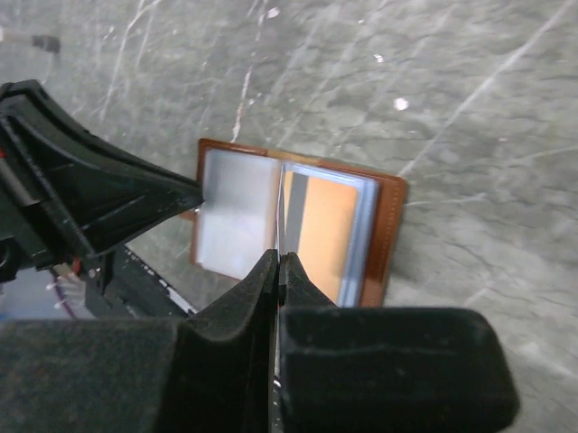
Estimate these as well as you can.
Is the brown card holder at (392, 185) rightward of where the gripper currently is? Return a boolean.
true

How far should I advance the hand so its fingertips are level with the brown card holder at (392, 185), in mm? Number only.
61

